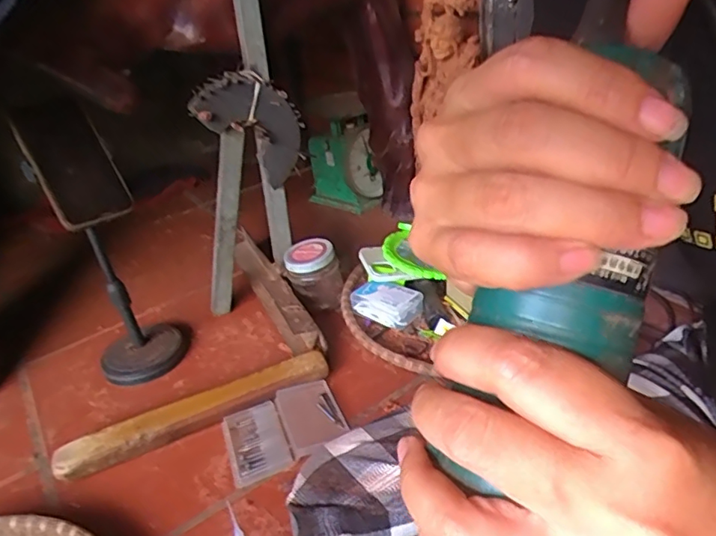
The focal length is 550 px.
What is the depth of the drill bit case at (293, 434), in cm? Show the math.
Endpoints: (229, 459), (338, 404)
Actual span ~ 13.2 cm
Span in the image = sqrt((338 - 229)**2 + (459 - 404)**2) = 122 px
Distance from the camera = focal length * actual span / span in the image = 550 * 13.2 / 122 = 59.5 cm
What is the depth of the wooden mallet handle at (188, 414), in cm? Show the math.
Endpoints: (51, 469), (326, 361)
Actual span ~ 33.5 cm
Span in the image = sqrt((326 - 51)**2 + (469 - 361)**2) = 295 px
Distance from the camera = focal length * actual span / span in the image = 550 * 33.5 / 295 = 62.5 cm
